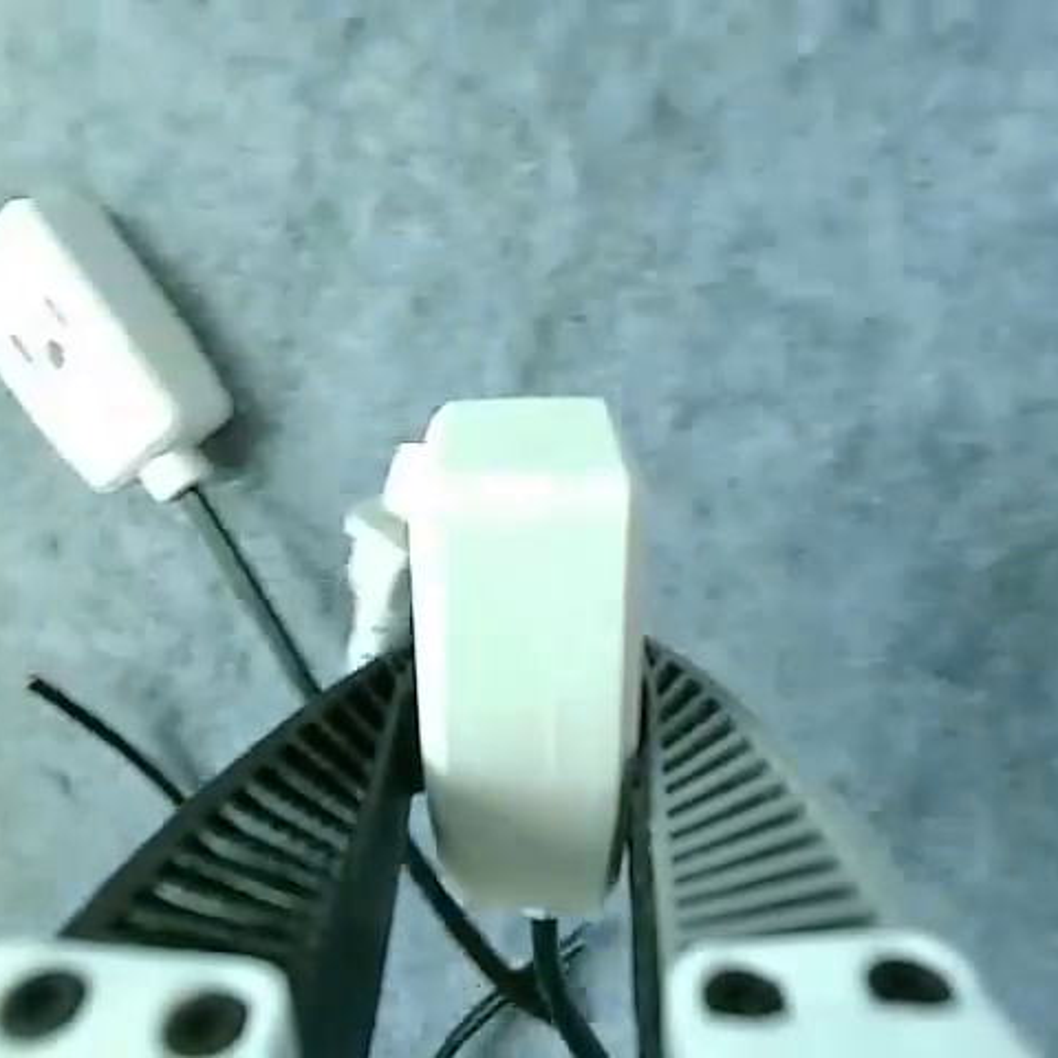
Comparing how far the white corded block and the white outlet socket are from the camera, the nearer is the white corded block.
